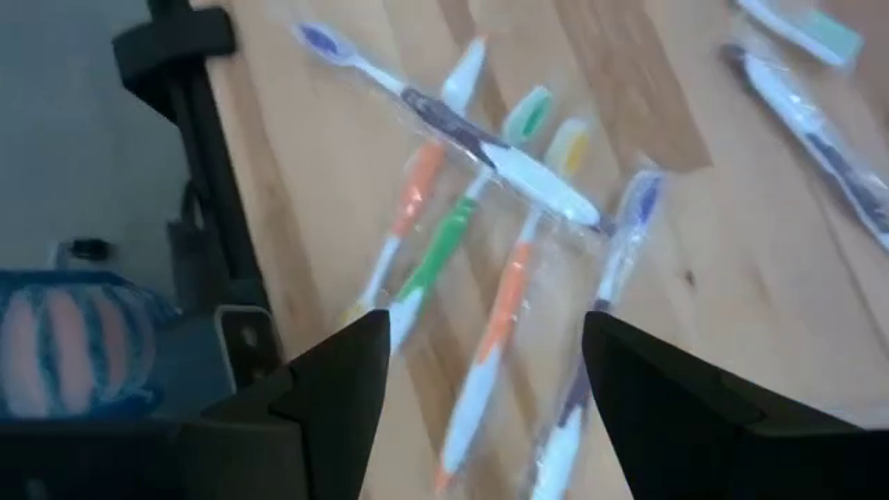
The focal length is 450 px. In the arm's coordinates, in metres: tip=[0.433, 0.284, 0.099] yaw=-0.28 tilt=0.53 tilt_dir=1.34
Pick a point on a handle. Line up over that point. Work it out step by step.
Handle: at (427, 160)
Going straight down, the gripper lands at: (473, 329)
Gap right in the image ≈ -0.023 m
Gap up in the image ≈ 0.082 m
Image right, in the arm's axes = (cos(yaw), sin(yaw)) = (cos(-0.28), sin(-0.28)) = (0.961, -0.276)
Image up, in the arm's axes = (-sin(yaw), cos(yaw)) = (0.276, 0.961)
Move = gap right * image right + gap up * image up = -0.023 * (0.961, -0.276) + 0.082 * (0.276, 0.961) = (0.001, 0.085) m
Target = tip + move = (0.433, 0.284) + (0.001, 0.085) = (0.434, 0.369) m
Distance to move = sqrt(0.001^2 + 0.085^2) = 0.085 m
Lined up before moving (within 0.02 m)? 0.085 >= 0.02, so no
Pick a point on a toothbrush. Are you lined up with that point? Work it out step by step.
Toothbrush: at (570, 145)
Going straight down, the gripper lands at: (473, 329)
Gap right in the image ≈ 0.049 m
Gap up in the image ≈ 0.091 m
Image right, in the arm's axes = (cos(yaw), sin(yaw)) = (cos(-0.28), sin(-0.28)) = (0.961, -0.276)
Image up, in the arm's axes = (-sin(yaw), cos(yaw)) = (0.276, 0.961)
Move = gap right * image right + gap up * image up = 0.049 * (0.961, -0.276) + 0.091 * (0.276, 0.961) = (0.072, 0.074) m
Target = tip + move = (0.433, 0.284) + (0.072, 0.074) = (0.505, 0.358) m
Distance to move = sqrt(0.072^2 + 0.074^2) = 0.103 m
Lined up (within 0.02 m)? 0.103 >= 0.02, so no
